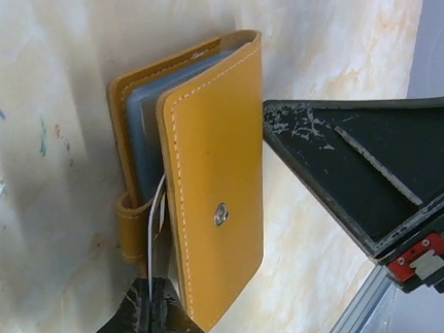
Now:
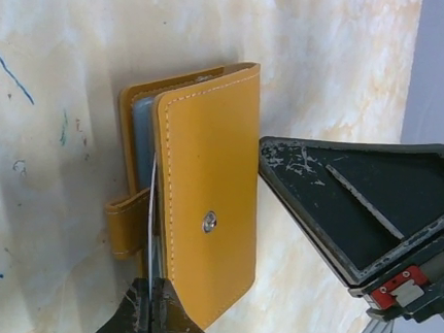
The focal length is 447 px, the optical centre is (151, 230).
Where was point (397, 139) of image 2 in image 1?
[406, 76]
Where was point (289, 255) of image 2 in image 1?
[295, 216]
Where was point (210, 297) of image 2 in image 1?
[221, 288]
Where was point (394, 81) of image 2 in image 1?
[404, 13]
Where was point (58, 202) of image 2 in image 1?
[45, 216]
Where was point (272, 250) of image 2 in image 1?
[277, 215]
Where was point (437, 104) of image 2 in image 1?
out of view
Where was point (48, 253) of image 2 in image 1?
[41, 268]
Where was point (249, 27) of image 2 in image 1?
out of view
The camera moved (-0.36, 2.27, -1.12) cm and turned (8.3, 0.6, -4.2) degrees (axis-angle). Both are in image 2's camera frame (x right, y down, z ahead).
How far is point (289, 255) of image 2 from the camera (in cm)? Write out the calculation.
Match in image 1: (295, 216)
Lens distortion: small
With the camera's turn undone = (295, 216) rotated by (-8.3, -0.6, 4.2) degrees = (289, 291)
Shift in y = 291 - 255 = 36 px
Pixels from centre = 291 - 230 = 61 px
Depth = (focal length * move down - pixels from centre * move ahead) / shift = (447 * 2.27 - 61 * (-1.12)) / 36 = (1014.69 - (-68.32)) / 36 = 1083.01 / 36 = 30.1 cm
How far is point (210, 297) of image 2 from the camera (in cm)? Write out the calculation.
Match in image 1: (221, 288)
Lens distortion: small
With the camera's turn undone = (221, 288) rotated by (-8.3, -0.6, 4.2) degrees = (211, 360)
Shift in y = 360 - 297 = 63 px
Pixels from centre = 360 - 230 = 130 px
Depth = (focal length * move down - pixels from centre * move ahead) / shift = (447 * 2.27 - 130 * (-1.12)) / 63 = (1014.69 - (-145.6)) / 63 = 1160.29 / 63 = 18.4 cm
